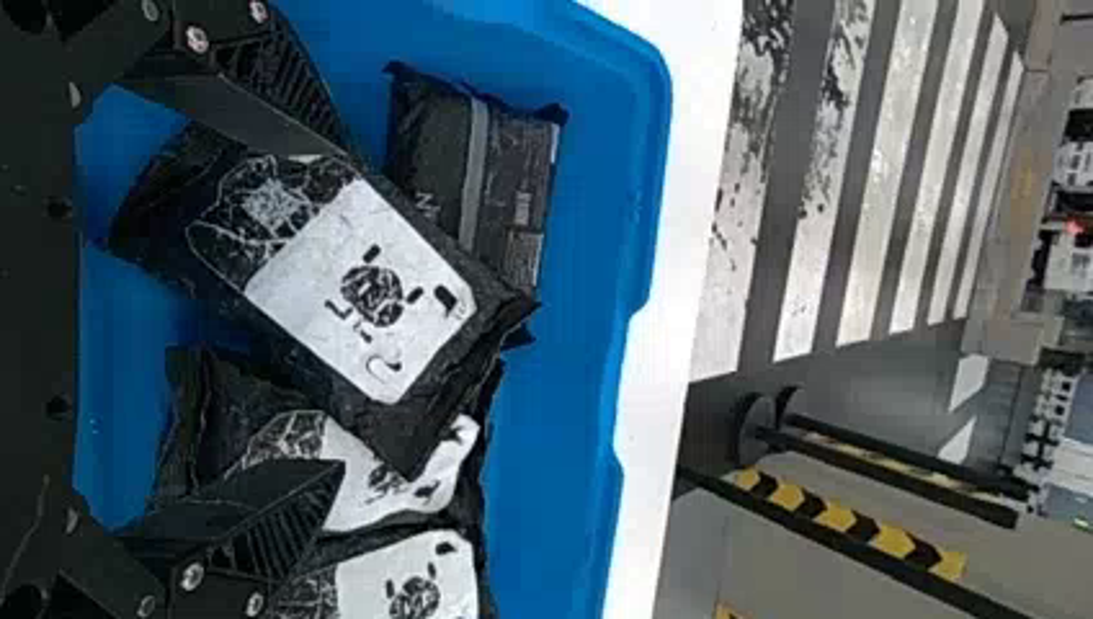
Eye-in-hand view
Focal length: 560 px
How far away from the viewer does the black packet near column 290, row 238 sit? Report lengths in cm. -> The camera is 18.6 cm from the black packet near column 290, row 238.
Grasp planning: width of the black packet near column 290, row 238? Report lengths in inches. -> Probably around 2.9 in.
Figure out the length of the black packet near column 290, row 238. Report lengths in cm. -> 13.7 cm or so.
